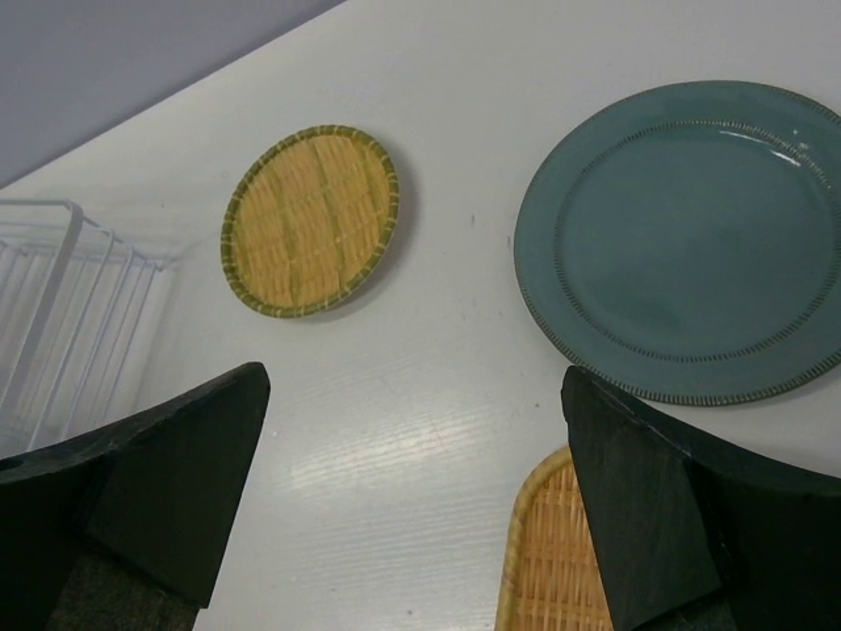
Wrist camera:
You're trying to reach the teal-grey plate near (690, 237). Move left or right?

right

how much further does the gripper need to advance to be level with the teal-grey plate near (690, 237)
(in inches)

7 inches

